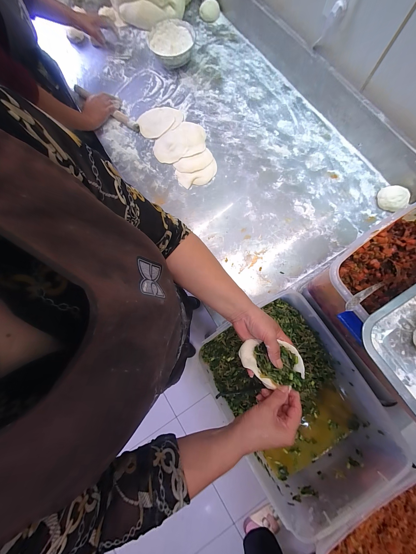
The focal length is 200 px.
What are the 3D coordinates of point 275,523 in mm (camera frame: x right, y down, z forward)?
(370, 1343, 1098)

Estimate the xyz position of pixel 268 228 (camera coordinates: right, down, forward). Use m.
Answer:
(0.180, -0.144, 0.601)

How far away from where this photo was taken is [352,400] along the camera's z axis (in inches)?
20.73

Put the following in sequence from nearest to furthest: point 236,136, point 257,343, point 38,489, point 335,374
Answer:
1. point 38,489
2. point 257,343
3. point 335,374
4. point 236,136

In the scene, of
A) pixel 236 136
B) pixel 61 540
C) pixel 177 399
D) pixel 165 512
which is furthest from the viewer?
pixel 177 399

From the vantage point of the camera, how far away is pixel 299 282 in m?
0.557

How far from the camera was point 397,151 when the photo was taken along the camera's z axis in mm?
580

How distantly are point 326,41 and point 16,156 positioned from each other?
94.5 centimetres

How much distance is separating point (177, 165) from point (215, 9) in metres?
0.727

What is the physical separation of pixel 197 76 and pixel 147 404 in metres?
1.018

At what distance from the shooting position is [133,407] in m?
0.226

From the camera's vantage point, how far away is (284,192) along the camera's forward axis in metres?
0.629

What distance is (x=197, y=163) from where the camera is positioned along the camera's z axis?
0.634 metres

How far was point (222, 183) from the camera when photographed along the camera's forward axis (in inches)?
25.23

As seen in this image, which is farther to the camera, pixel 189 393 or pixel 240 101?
pixel 189 393

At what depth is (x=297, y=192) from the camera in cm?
62.7

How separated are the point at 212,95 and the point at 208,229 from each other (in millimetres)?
520

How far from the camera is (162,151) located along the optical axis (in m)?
0.661

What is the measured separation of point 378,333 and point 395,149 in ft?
1.941

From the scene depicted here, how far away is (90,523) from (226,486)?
4.989 feet

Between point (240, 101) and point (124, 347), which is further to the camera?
point (240, 101)

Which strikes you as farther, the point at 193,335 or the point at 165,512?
the point at 193,335

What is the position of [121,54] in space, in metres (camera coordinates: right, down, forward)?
(-0.339, -0.873, 0.789)
